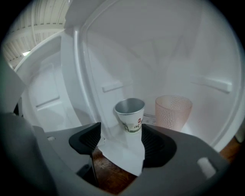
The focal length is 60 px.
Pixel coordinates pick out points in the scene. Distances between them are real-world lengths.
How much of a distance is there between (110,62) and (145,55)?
124 mm

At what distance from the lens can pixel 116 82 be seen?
167 mm

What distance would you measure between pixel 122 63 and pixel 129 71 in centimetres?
4.4

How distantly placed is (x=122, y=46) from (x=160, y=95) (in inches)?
8.76

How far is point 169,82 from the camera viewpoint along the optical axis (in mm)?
149

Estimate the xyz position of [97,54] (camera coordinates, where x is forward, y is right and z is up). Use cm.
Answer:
(11.6, -5.8, 10.2)

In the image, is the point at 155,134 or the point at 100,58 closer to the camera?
the point at 155,134

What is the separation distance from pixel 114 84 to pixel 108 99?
0.05 meters

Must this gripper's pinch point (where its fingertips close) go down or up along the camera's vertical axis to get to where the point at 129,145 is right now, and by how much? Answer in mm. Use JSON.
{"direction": "down", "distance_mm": 91}

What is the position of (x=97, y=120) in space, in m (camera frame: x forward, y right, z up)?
(0.128, -0.059, -0.057)

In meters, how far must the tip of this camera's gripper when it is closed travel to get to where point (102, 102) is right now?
0.06

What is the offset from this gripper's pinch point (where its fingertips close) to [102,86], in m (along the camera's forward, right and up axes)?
(0.027, -0.039, 0.077)

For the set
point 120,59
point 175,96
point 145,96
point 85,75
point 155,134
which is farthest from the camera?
point 145,96

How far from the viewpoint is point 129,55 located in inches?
7.73

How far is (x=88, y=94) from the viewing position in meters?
0.11

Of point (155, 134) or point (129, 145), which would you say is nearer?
point (155, 134)

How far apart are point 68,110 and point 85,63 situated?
0.444 feet

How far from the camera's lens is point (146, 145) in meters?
0.06

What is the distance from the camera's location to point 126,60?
0.20 metres

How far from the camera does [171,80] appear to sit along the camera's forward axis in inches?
5.65

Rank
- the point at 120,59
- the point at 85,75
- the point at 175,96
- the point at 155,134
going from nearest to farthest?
the point at 155,134 < the point at 85,75 < the point at 175,96 < the point at 120,59

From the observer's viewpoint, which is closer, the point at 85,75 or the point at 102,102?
the point at 85,75

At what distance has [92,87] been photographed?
0.12m

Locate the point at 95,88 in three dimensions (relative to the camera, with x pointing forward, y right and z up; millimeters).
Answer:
(121, -57, 17)

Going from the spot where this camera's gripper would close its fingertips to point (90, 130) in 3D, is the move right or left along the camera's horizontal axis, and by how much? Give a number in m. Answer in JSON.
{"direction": "left", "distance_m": 0.030}

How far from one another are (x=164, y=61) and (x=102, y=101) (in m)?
0.22

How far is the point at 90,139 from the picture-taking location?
0.06m
